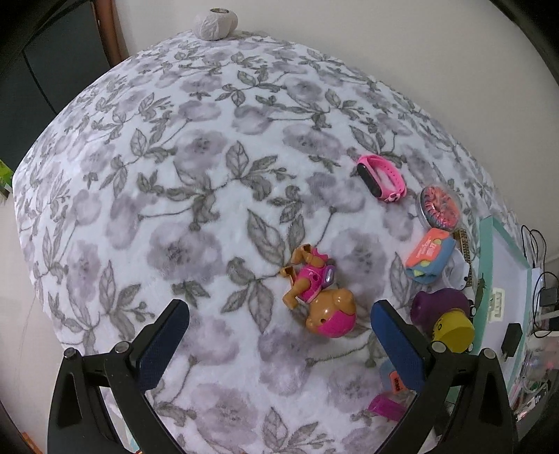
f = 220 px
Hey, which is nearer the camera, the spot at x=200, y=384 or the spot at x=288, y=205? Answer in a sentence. The spot at x=200, y=384 is nearer.
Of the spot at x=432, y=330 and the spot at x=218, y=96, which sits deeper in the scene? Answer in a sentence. The spot at x=218, y=96, it's more distant.
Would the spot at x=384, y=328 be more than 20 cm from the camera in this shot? no
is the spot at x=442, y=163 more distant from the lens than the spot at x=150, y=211 yes
